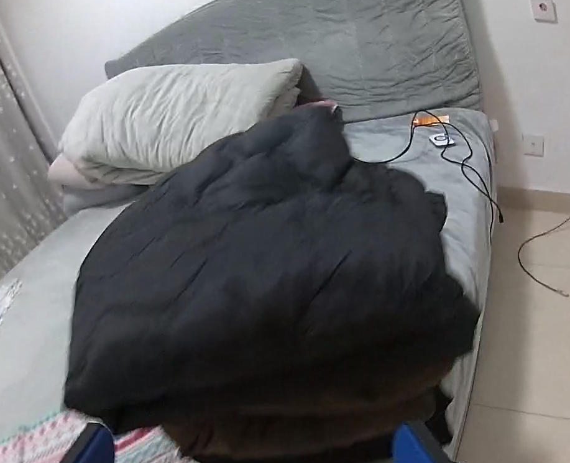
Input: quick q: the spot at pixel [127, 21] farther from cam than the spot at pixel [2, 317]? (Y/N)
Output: Y
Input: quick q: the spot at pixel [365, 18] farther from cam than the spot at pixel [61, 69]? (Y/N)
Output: N
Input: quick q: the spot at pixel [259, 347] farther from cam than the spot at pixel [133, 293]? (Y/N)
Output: N
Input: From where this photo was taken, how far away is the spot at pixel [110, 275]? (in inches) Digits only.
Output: 11.1
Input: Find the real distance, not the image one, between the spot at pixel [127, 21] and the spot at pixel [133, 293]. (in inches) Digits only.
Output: 82.1
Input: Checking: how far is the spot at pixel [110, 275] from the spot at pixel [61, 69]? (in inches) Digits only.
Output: 100.0
